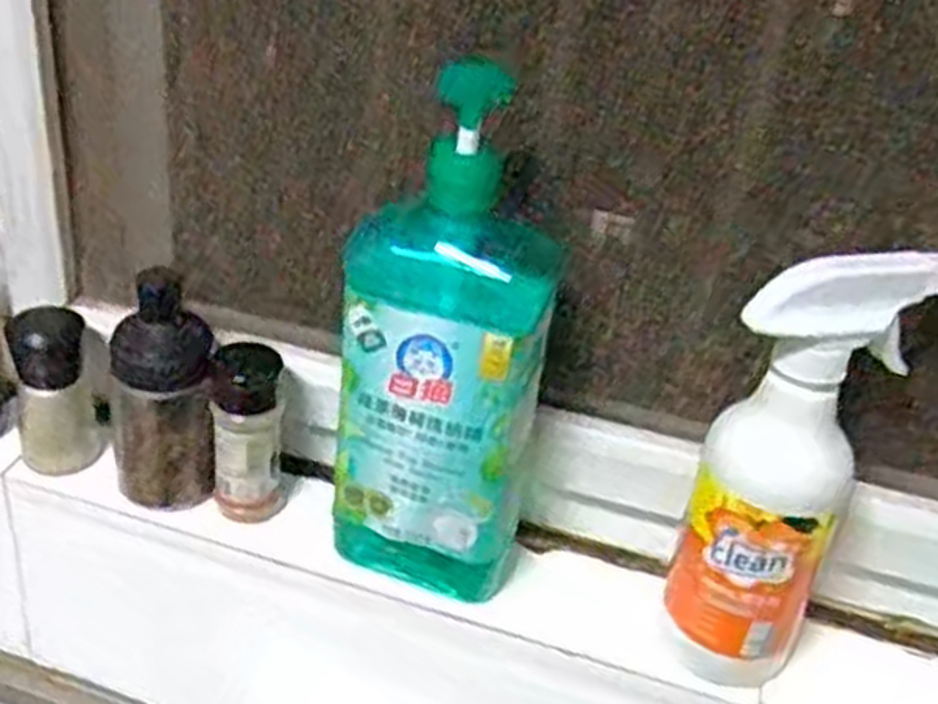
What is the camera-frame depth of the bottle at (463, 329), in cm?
54.1
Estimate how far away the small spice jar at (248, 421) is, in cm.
62.5
